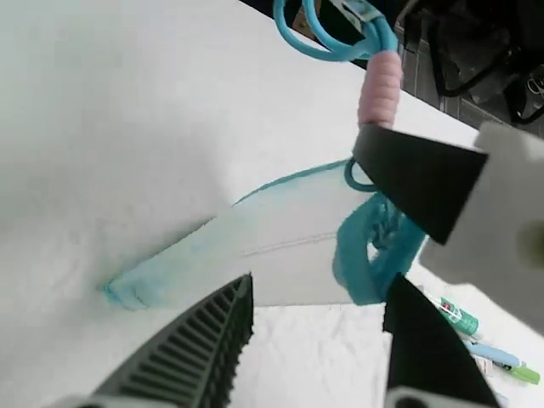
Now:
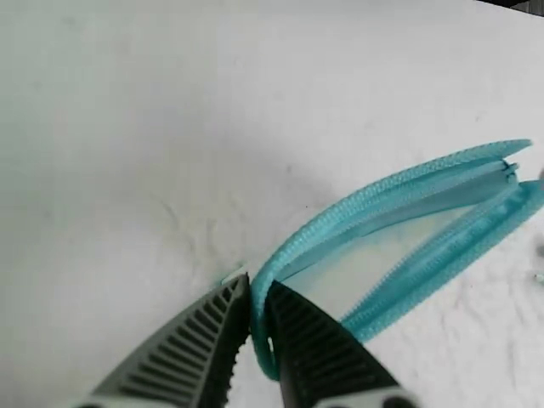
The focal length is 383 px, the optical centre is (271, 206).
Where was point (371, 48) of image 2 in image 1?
[282, 107]
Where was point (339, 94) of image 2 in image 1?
[250, 140]
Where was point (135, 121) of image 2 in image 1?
[36, 122]
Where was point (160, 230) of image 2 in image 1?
[39, 239]
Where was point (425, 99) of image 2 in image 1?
[322, 159]
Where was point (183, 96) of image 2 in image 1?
[94, 109]
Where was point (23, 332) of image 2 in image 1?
out of view
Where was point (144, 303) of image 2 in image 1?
[2, 317]
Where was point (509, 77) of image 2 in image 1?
hidden
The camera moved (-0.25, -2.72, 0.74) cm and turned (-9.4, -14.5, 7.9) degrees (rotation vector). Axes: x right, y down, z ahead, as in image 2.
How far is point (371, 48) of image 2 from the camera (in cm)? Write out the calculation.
Same point in image 1: (282, 107)
Lens distortion: small
Corrected for the turn = (282, 107) rotated by (9.4, 14.5, -7.9) degrees = (365, 23)
Disparity in y = 23 - 48 = -25 px
Pixels from centre = 23 - 206 = -183 px
Depth = (focal length · move down - pixels from centre · move ahead) / disparity = (383 · (-2.72) - (-183) · 0.74) / (-25) = (-1041.76 - (-135.42)) / (-25) = -906.34 / (-25) = 36.3 cm
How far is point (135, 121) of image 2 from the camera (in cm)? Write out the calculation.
Same point in image 1: (36, 122)
Lens distortion: small
Corrected for the turn = (36, 122) rotated by (9.4, 14.5, -7.9) degrees = (135, 92)
Disparity in y = 92 - 121 = -29 px
Pixels from centre = 92 - 206 = -114 px
Depth = (focal length · move down - pixels from centre · move ahead) / disparity = (383 · (-2.72) - (-114) · 0.74) / (-29) = (-1041.76 - (-84.36)) / (-29) = -957.4 / (-29) = 33.0 cm
